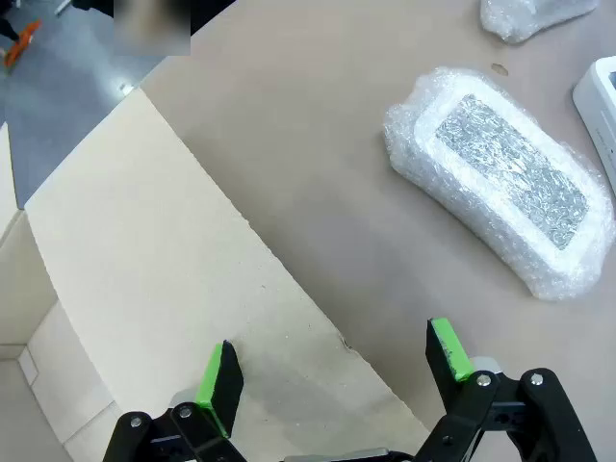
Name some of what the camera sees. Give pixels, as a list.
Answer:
- bare clock (602, 96)

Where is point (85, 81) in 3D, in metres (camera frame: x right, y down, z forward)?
(-1.080, -0.777, 1.262)

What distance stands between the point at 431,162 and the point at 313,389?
14.5cm

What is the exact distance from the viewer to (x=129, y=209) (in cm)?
16.0

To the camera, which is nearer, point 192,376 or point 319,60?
point 192,376

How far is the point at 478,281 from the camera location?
211 mm

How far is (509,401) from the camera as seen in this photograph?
0.273ft

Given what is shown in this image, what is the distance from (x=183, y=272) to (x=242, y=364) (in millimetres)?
49

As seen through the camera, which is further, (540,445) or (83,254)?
(83,254)

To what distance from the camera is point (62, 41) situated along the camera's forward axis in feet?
4.391

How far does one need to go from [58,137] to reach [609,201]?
1.824 m

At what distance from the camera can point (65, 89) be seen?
4.202 feet

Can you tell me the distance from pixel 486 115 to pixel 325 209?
12.6cm

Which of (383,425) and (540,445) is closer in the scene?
(540,445)

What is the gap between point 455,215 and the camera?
0.218m

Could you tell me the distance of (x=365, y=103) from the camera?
23.6 centimetres

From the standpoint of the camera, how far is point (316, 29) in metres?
0.243

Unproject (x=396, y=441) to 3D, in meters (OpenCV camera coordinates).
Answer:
(0.035, 0.083, 0.129)
